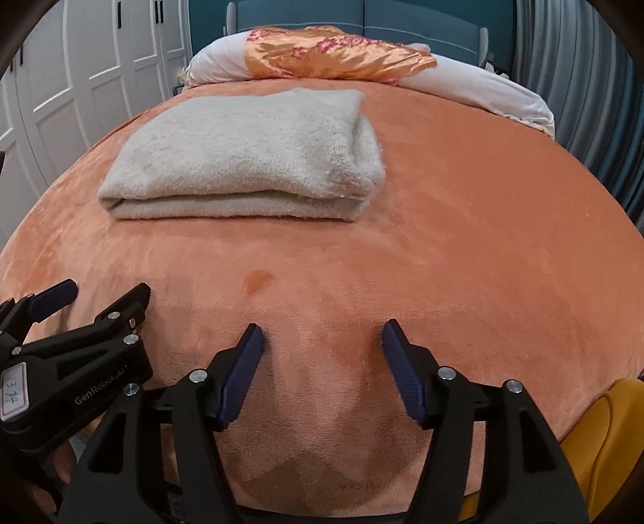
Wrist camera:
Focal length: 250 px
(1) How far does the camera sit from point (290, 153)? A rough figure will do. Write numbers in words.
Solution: six inches
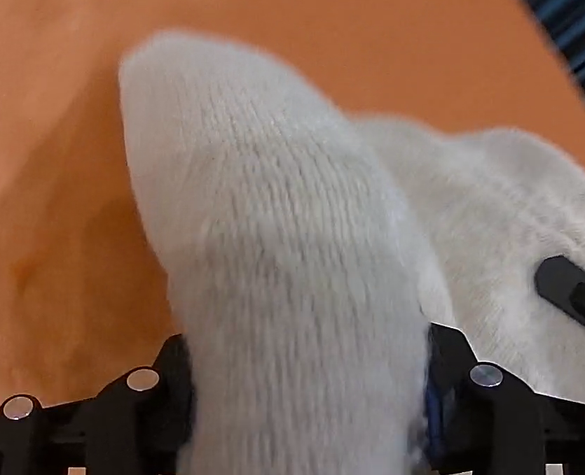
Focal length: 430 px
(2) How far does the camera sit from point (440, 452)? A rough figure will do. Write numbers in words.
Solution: three inches
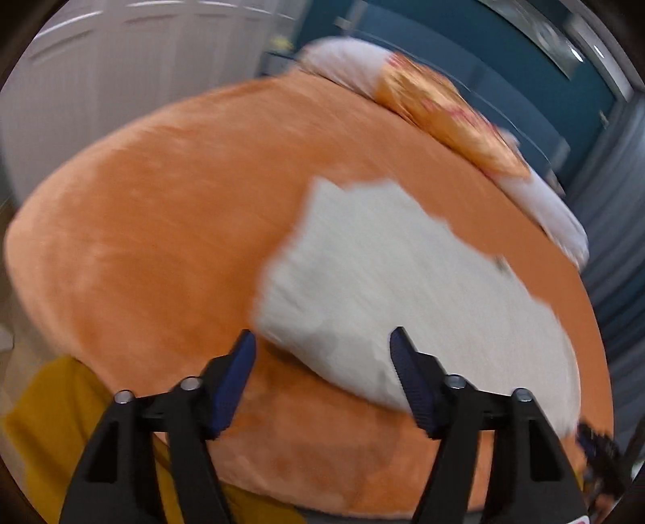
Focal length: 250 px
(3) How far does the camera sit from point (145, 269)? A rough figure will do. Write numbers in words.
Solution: six inches
